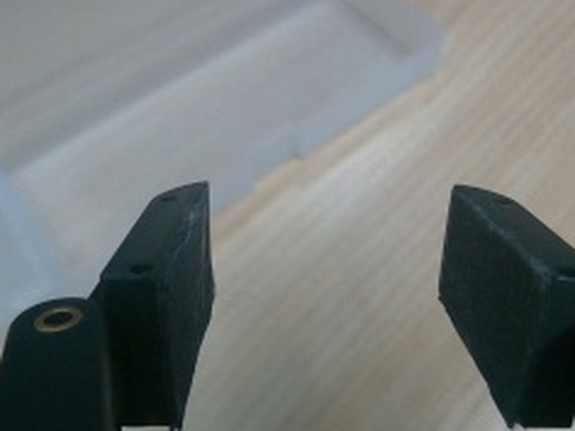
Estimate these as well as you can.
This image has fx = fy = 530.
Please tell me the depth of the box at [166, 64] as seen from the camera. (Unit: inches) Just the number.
9.0
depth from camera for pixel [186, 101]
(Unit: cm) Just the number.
22.0
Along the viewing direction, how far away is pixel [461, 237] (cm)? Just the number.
9.8
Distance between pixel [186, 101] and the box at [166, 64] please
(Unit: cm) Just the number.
2.3
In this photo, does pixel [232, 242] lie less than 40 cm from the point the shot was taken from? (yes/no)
Yes
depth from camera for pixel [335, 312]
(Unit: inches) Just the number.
6.8
